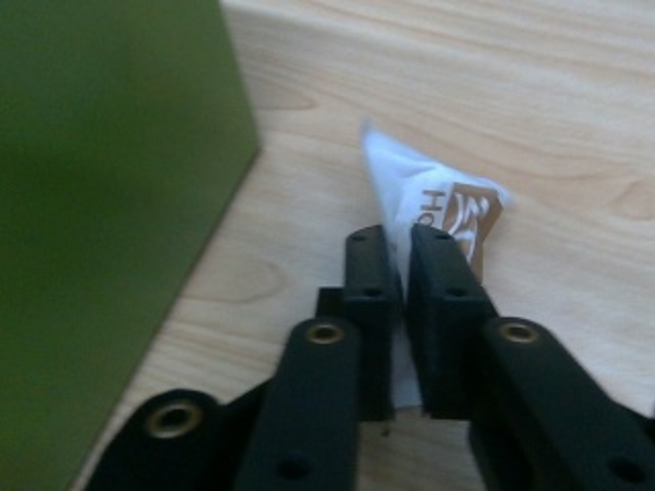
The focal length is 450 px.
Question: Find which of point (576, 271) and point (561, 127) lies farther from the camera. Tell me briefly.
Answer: Probably point (561, 127).

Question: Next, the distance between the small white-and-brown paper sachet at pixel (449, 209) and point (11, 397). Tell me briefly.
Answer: Somewhere around 9.5 centimetres.

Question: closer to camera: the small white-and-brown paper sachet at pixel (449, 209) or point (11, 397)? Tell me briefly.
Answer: Closer: point (11, 397)

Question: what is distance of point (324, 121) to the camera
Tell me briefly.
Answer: Depth: 15.0 centimetres.

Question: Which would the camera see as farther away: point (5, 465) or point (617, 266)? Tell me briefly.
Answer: Point (617, 266) is the more distant one.

